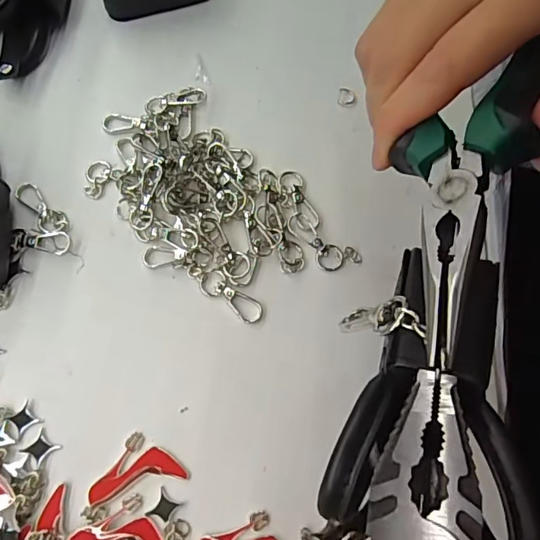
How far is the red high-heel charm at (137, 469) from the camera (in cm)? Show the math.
Opposite edges: (87, 499), (186, 470)
Real size ≈ 5.1 cm
Apparent size = √((186 - 87)² + (499 - 470)²) = 103 px
Focal length ≈ 480 px
Depth = focal length × real size / apparent size = 480 × 5.1 / 103 = 23.8 cm
